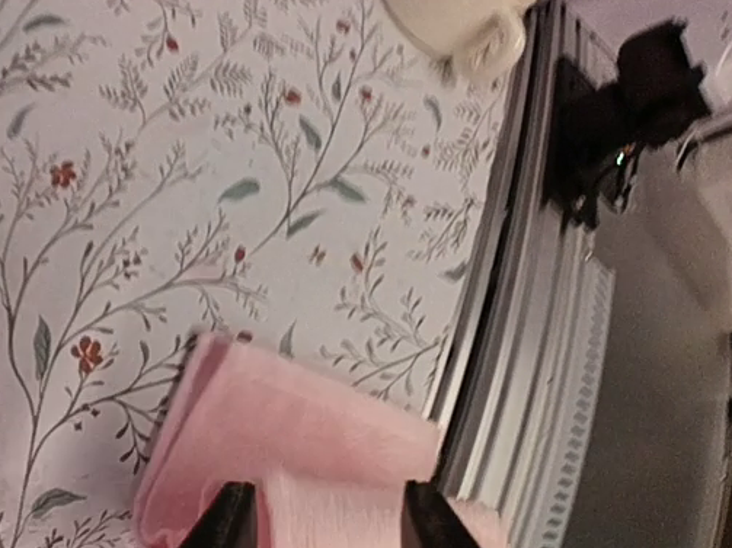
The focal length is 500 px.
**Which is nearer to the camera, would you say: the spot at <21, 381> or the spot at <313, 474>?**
spot at <21, 381>

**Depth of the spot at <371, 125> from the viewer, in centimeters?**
31.4

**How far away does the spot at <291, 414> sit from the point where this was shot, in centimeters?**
23.6

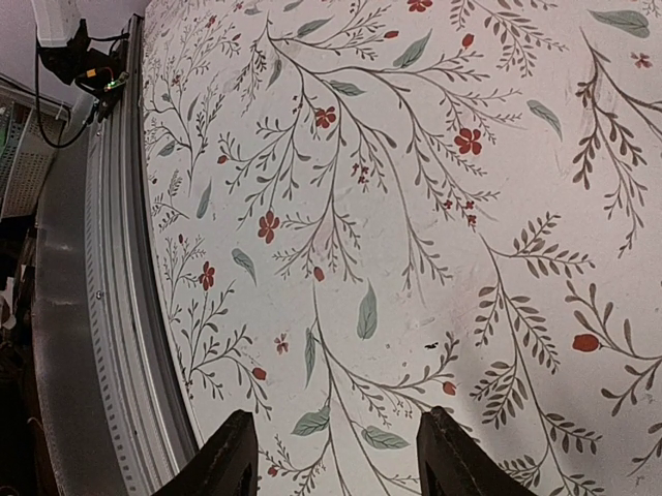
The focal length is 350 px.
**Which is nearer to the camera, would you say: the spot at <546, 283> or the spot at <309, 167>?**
spot at <546, 283>

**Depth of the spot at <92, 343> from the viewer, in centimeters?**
33.4

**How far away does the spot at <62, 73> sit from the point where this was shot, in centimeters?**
39.6

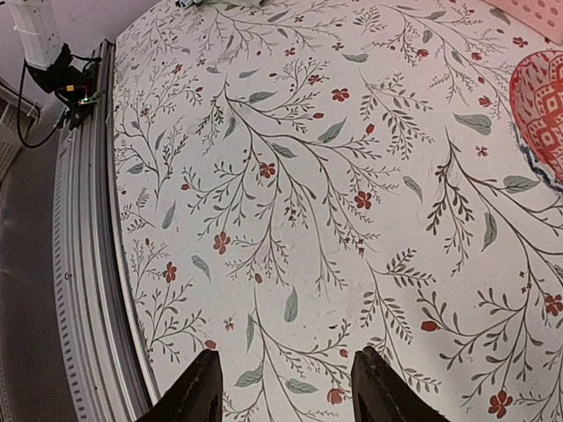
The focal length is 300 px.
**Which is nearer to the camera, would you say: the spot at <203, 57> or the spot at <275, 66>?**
spot at <275, 66>

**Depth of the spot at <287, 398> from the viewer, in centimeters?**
18.8

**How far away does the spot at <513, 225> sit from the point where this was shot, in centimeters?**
16.6

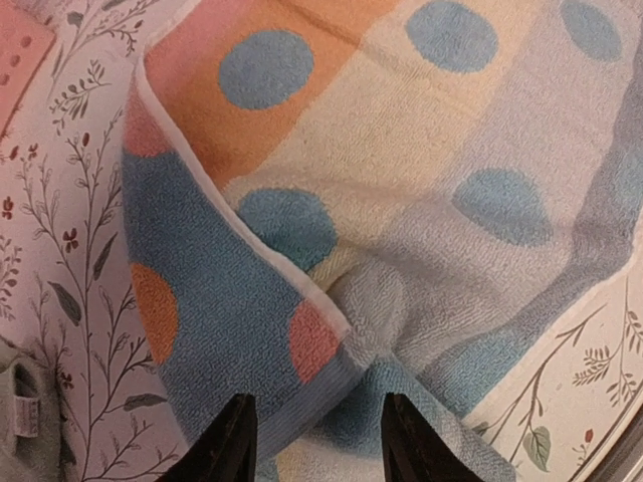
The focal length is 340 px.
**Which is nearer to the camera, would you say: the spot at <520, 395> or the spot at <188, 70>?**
spot at <520, 395>

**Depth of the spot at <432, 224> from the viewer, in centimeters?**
12.6

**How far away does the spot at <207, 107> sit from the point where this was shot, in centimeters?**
14.7

